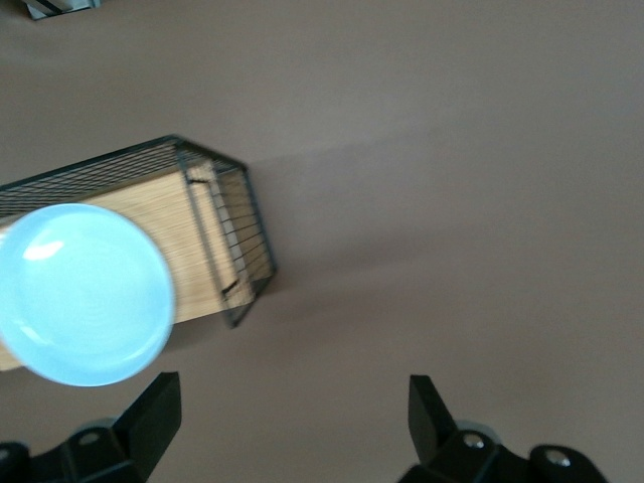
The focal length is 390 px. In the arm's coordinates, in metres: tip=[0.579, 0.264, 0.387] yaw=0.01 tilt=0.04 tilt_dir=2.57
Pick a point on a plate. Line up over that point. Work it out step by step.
Plate: at (88, 291)
Where the gripper would land: (324, 260)
Error right in the image ~ -0.231 m
Error up in the image ~ -0.006 m
Image right, in the arm's axes = (cos(yaw), sin(yaw)) = (cos(0.01), sin(0.01)) = (1.000, 0.010)
Image up, in the arm's axes = (-sin(yaw), cos(yaw)) = (-0.010, 1.000)
Move = error right * image right + error up * image up = -0.231 * (1.000, 0.010) + (-0.006) * (-0.010, 1.000) = (-0.231, -0.008) m
Goal = tip + move = (0.579, 0.264) + (-0.231, -0.008) = (0.348, 0.256) m
Length of the move = sqrt((-0.231)**2 + (-0.008)**2) = 0.231 m
Lined up before moving (within 0.02 m)? 0.231 >= 0.02, so no
